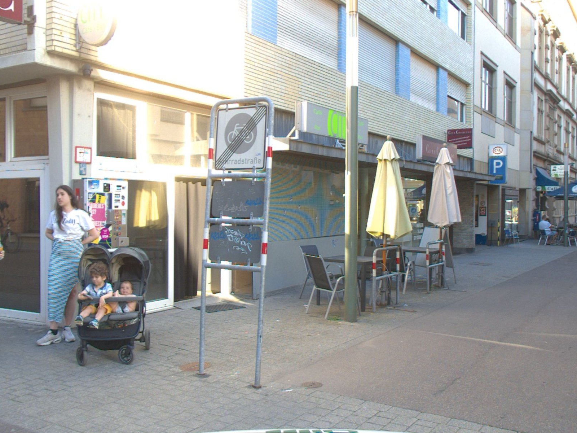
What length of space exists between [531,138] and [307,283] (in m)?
23.4

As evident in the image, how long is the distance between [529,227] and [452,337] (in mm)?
26711

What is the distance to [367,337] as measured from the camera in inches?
292

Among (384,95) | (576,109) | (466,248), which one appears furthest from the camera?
(576,109)

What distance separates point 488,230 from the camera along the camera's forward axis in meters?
25.9

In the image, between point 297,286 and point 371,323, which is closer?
point 371,323

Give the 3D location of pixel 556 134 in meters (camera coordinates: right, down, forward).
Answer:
(17.85, -5.18, 38.99)

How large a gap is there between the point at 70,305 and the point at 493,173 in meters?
17.5

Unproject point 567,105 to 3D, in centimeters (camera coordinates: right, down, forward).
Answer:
(2058, -780, 4312)

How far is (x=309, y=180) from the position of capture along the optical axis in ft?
38.4

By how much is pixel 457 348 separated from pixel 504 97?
71.2 feet

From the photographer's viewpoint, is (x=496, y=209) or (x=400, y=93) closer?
(x=400, y=93)

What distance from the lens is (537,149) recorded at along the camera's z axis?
32.8 m

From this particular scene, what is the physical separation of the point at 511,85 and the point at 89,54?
24851 millimetres

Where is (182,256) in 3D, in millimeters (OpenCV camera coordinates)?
(-1712, 614, 9366)

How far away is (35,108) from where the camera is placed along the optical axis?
7.87 meters

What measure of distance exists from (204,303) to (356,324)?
265 centimetres

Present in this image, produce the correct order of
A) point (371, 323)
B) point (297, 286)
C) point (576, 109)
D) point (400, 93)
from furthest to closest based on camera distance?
point (576, 109), point (400, 93), point (297, 286), point (371, 323)

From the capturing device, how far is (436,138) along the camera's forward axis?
18.1 metres

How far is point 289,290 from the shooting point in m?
11.0

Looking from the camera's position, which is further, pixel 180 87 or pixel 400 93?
pixel 400 93

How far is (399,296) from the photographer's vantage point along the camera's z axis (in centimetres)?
1064

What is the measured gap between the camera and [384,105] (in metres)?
14.6
